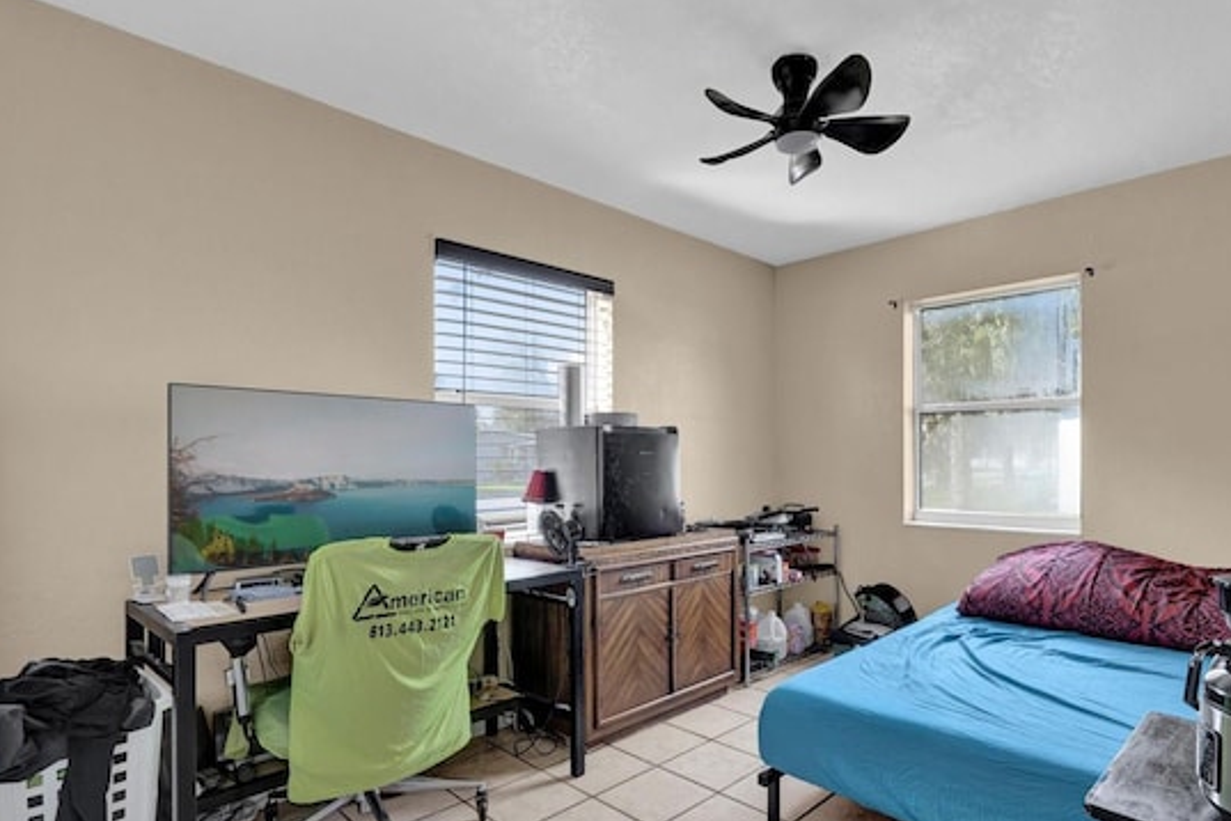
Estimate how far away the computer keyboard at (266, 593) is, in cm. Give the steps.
Edges: (232, 597), (300, 588)
Physical size ≈ 22.5 cm
Apparent size = √((300 − 232)² + (597 − 588)²) = 69 px
Focal length ≈ 670 px
Distance from the camera = focal length × physical size / apparent size = 670 × 22.5 / 69 = 218.5 cm
